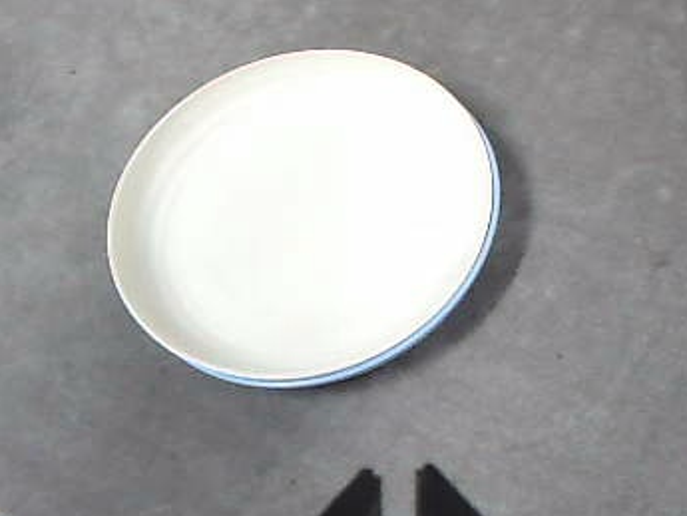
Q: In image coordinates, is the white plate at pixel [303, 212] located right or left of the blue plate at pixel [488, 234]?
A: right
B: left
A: B: left
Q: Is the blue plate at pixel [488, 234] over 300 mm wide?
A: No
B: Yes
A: A: No
